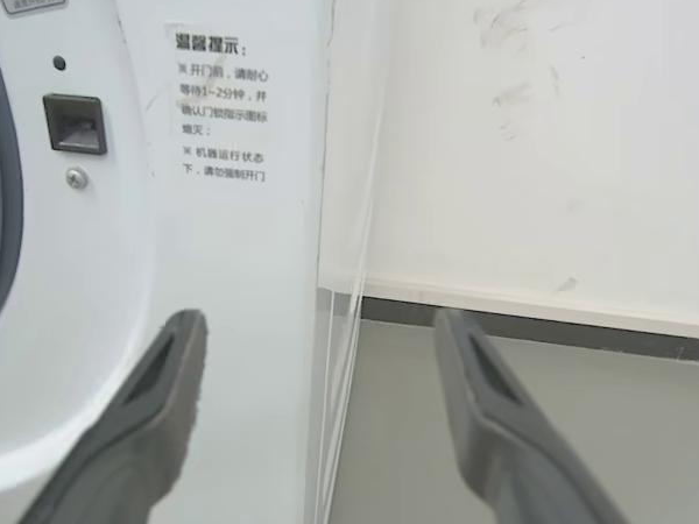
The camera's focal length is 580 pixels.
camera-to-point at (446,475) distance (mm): 686
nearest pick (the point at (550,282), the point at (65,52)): point at (65,52)
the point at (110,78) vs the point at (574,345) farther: point at (574,345)
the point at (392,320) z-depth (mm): 951
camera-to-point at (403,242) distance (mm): 880
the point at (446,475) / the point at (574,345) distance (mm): 355
